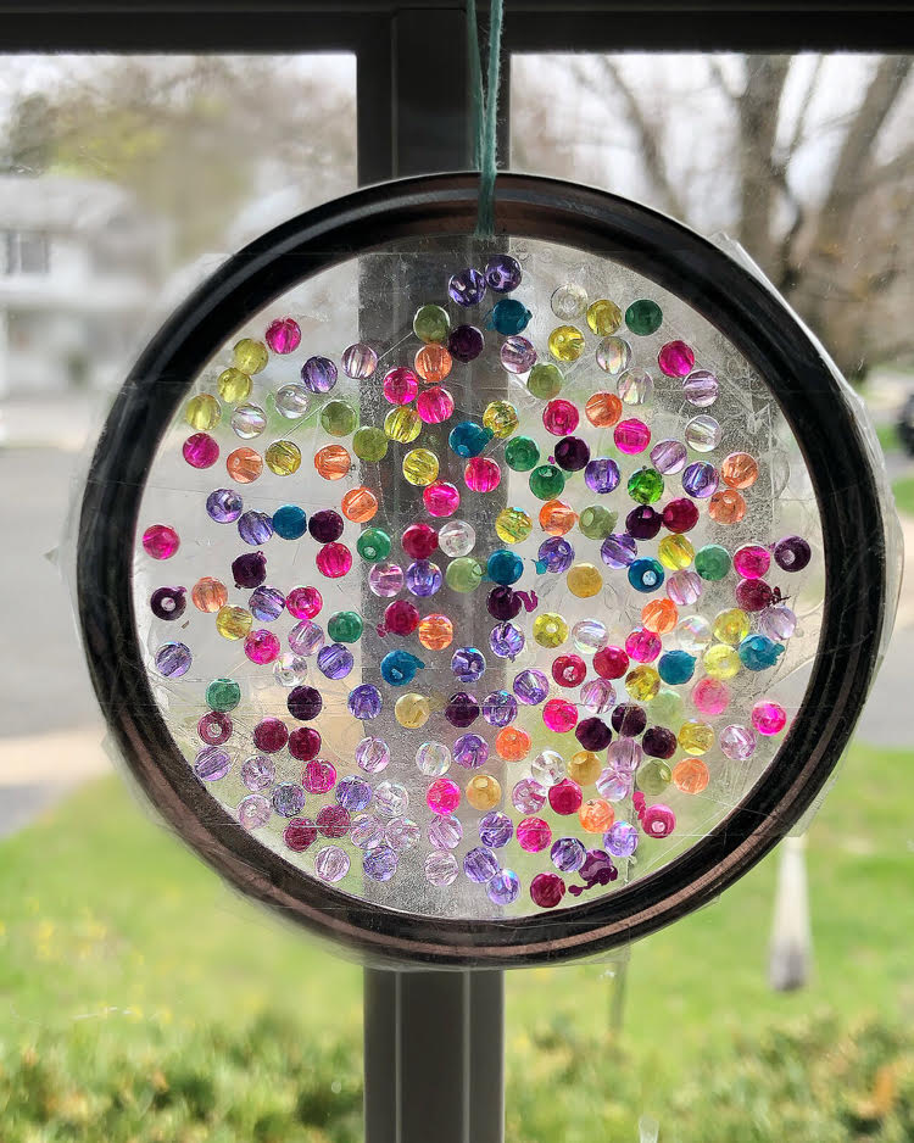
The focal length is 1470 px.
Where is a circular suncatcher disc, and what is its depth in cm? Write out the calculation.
Position in the image: (480, 572)
Edge pixels: (78, 553), (882, 584)
Apparent size = √((882 − 78)² + (584 − 553)²) = 805 px
Physical size ≈ 15.0 cm
Distance from the camera = focal length × physical size ÷ apparent size = 1470 × 15.0 ÷ 805 = 27.4 cm
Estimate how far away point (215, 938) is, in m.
0.344
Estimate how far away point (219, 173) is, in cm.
32.2
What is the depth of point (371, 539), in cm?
26.9
